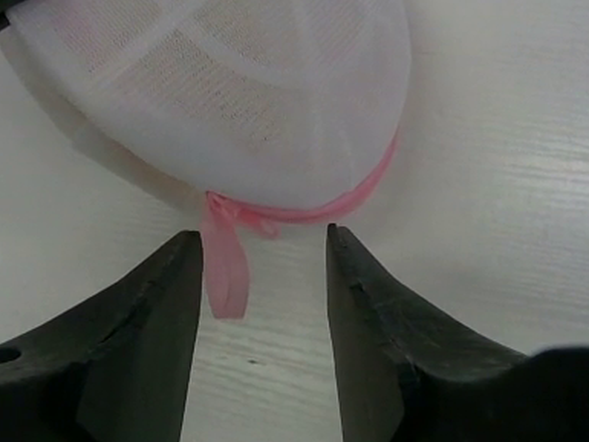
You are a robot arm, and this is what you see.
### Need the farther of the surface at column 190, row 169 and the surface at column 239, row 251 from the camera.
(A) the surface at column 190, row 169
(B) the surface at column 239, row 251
B

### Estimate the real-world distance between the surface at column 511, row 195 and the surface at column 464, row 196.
0.018 m

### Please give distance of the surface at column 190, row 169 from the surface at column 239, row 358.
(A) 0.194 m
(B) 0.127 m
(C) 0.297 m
B

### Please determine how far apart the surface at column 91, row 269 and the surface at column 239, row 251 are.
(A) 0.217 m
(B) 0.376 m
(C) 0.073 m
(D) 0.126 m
C

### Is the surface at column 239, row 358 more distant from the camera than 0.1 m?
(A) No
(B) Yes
B

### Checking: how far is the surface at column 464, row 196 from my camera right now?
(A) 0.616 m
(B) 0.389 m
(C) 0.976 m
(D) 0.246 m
D

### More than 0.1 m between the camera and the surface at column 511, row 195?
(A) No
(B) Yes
B

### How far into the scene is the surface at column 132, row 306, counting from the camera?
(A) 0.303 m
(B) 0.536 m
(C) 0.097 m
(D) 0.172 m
C

